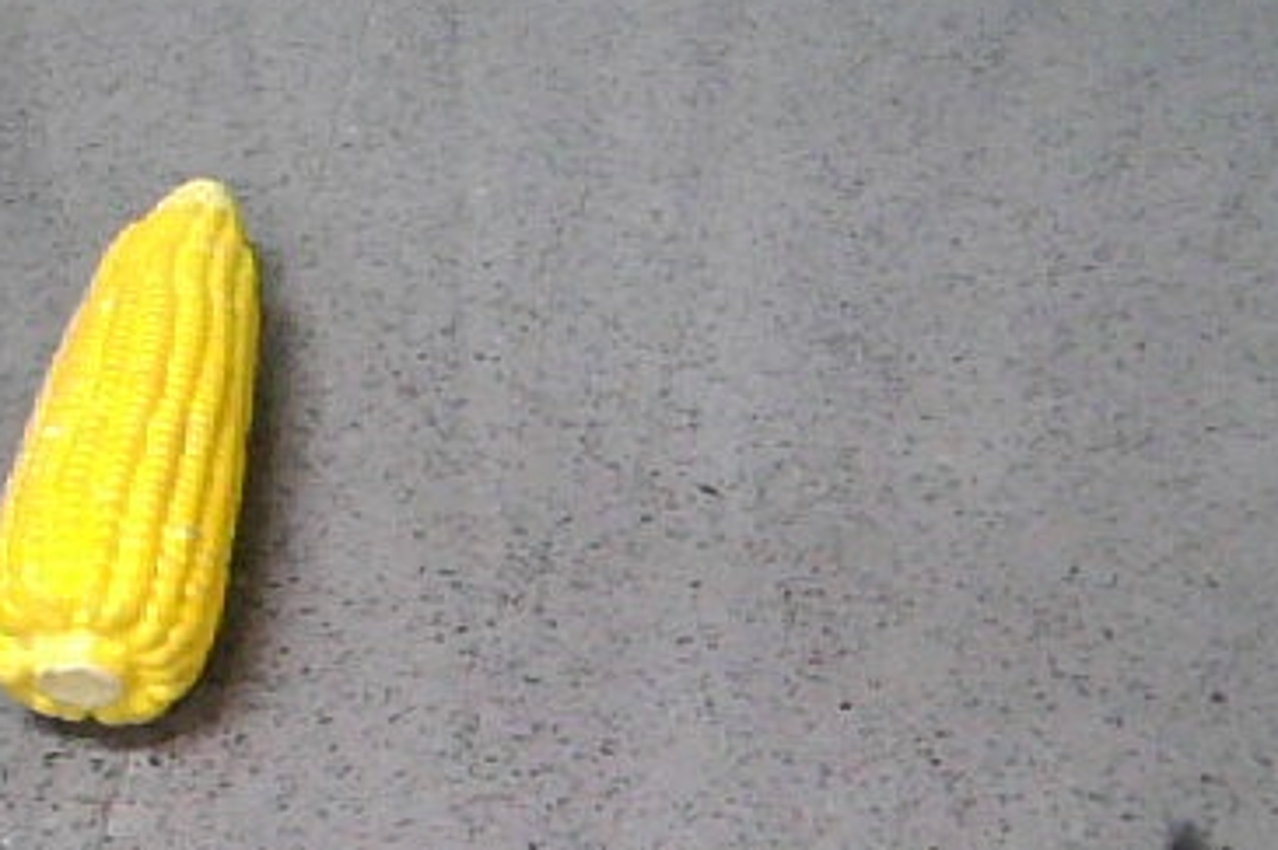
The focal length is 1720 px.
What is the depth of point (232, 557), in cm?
41.4
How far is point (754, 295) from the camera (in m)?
0.493
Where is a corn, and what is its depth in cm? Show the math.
Position in the image: (113, 526)
Endpoints: (29, 423), (240, 475)
Apparent size = √((240 − 29)² + (475 − 423)²) = 217 px
Physical size ≈ 4.7 cm
Distance = focal length × physical size ÷ apparent size = 1720 × 4.7 ÷ 217 = 37.3 cm
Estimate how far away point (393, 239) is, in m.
0.509
